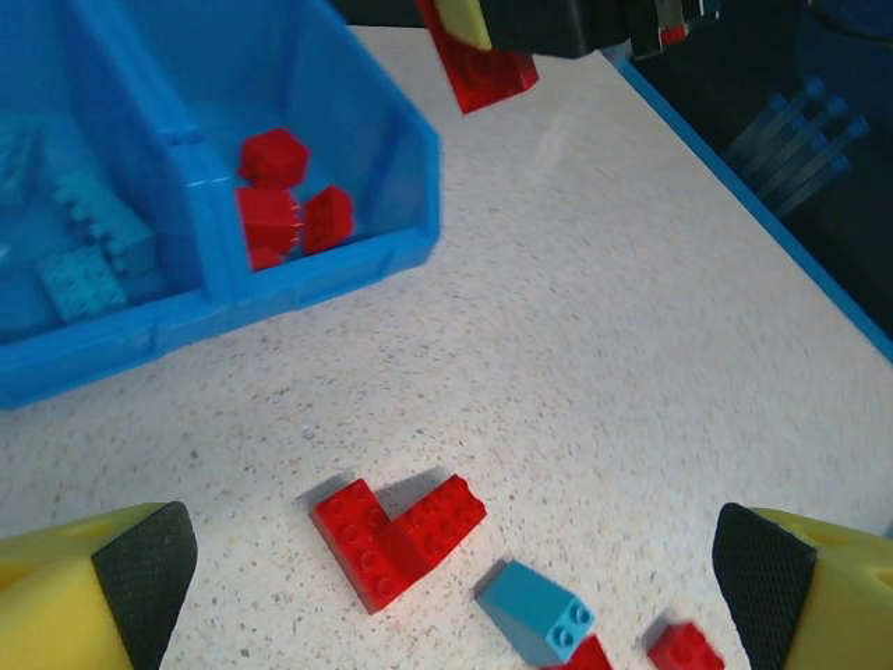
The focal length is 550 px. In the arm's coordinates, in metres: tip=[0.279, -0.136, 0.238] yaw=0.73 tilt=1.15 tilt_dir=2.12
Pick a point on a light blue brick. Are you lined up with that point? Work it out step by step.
Light blue brick: at (540, 617)
Going straight down, the gripper lands at: (282, 660)
Gap right in the image: about 0.126 m
Gap up in the image: about 0.023 m
Image right, in the arm's axes = (cos(yaw), sin(yaw)) = (cos(0.73), sin(0.73)) = (0.745, 0.667)
Image up, in the arm's axes = (-sin(yaw), cos(yaw)) = (-0.667, 0.745)
Move = gap right * image right + gap up * image up = 0.126 * (0.745, 0.667) + 0.023 * (-0.667, 0.745) = (0.079, 0.101) m
Target = tip + move = (0.279, -0.136) + (0.079, 0.101) = (0.358, -0.035) m
Distance to move = sqrt(0.079^2 + 0.101^2) = 0.128 m
Lined up (within 0.02 m)? 0.128 >= 0.02, so no
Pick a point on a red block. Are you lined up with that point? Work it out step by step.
Red block: at (274, 157)
Going straight down, the gripper lands at: (282, 660)
Gap right in the image: about -0.070 m
Gap up in the image: about 0.312 m
Image right, in the arm's axes = (cos(yaw), sin(yaw)) = (cos(0.73), sin(0.73)) = (0.745, 0.667)
Image up, in the arm's axes = (-sin(yaw), cos(yaw)) = (-0.667, 0.745)
Move = gap right * image right + gap up * image up = -0.070 * (0.745, 0.667) + 0.312 * (-0.667, 0.745) = (-0.260, 0.186) m
Target = tip + move = (0.279, -0.136) + (-0.260, 0.186) = (0.019, 0.050) m
Distance to move = sqrt((-0.260)^2 + 0.186^2) = 0.320 m
Lined up (within 0.02 m)? 0.320 >= 0.02, so no
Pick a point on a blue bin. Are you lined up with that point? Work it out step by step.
Blue bin: at (147, 91)
Going straight down, the gripper lands at: (282, 660)
Gap right in the image: about -0.131 m
Gap up in the image: about 0.241 m
Image right, in the arm's axes = (cos(yaw), sin(yaw)) = (cos(0.73), sin(0.73)) = (0.745, 0.667)
Image up, in the arm's axes = (-sin(yaw), cos(yaw)) = (-0.667, 0.745)
Move = gap right * image right + gap up * image up = -0.131 * (0.745, 0.667) + 0.241 * (-0.667, 0.745) = (-0.258, 0.092) m
Target = tip + move = (0.279, -0.136) + (-0.258, 0.092) = (0.021, -0.044) m
Distance to move = sqrt((-0.258)^2 + 0.092^2) = 0.274 m
Lined up (within 0.02 m)? 0.274 >= 0.02, so no
